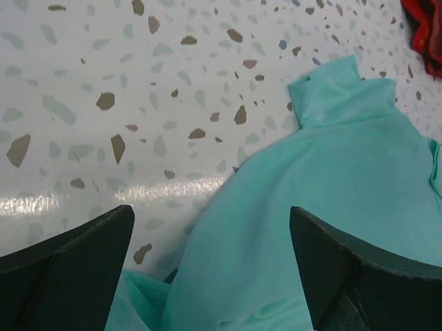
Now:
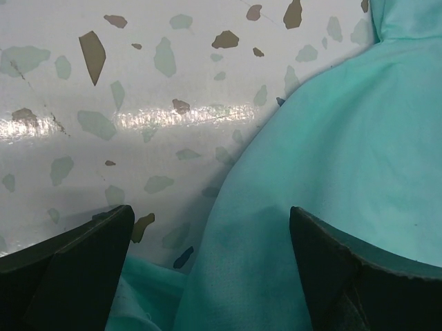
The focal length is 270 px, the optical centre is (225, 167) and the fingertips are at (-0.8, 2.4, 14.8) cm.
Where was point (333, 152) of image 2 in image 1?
[272, 200]
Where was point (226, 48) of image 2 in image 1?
[197, 138]
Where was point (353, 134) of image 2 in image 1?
[286, 189]
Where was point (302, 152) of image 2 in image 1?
[251, 201]
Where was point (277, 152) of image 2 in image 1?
[233, 201]
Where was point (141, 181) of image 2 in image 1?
[143, 222]
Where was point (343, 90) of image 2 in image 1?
[279, 160]
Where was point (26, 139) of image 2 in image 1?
[76, 196]
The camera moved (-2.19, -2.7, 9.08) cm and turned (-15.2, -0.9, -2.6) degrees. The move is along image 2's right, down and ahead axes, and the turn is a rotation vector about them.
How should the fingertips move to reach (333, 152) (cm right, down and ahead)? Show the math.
Match in image 1: (272, 200)
Lens distortion: small
Without the rotation = (272, 200) rotated by (15.2, 0.9, 2.6) degrees = (277, 130)
Shift in x = 277 - 333 = -56 px
Pixels from centre = 277 - 225 = 52 px
Depth = (focal length * move right - pixels from centre * move ahead) / shift = (270 * (-2.19) - 52 * 9.08) / (-56) = (-591.3 - 472.16) / (-56) = -1063.46 / (-56) = 19.0 cm
Right of the camera = (x - centre x) * depth / focal length = (333 - 225) * 19.0 / 270 = 7.6 cm
Down from the camera = (y - centre y) * depth / focal length = (152 - 167) * 19.0 / 270 = -1.1 cm
From the fingertips = (right, down, depth) - fingertips = (7.6, -1.1, 19.0) - (-0.8, 2.4, 14.8) = (8.4, -3.5, 4.2) cm
Would closing now pinch that exact spot? no
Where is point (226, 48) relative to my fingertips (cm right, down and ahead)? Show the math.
Match in image 1: (197, 138)
Lens distortion: small
Without the rotation = (197, 138) rotated by (15.2, 0.9, 2.6) degrees = (203, 60)
Shift in x = 203 - 226 = -23 px
Pixels from centre = 203 - 225 = -22 px
Depth = (focal length * move right - pixels from centre * move ahead) / shift = (270 * (-2.19) - (-22) * 9.08) / (-23) = (-591.3 - (-199.76)) / (-23) = -391.54 / (-23) = 17.0 cm
Right of the camera = (x - centre x) * depth / focal length = (226 - 225) * 17.0 / 270 = 0.1 cm
Down from the camera = (y - centre y) * depth / focal length = (48 - 167) * 17.0 / 270 = -7.5 cm
From the fingertips = (right, down, depth) - fingertips = (0.1, -7.5, 17.0) - (-0.8, 2.4, 14.8) = (0.9, -9.9, 2.2) cm
Would closing now pinch that exact spot? no
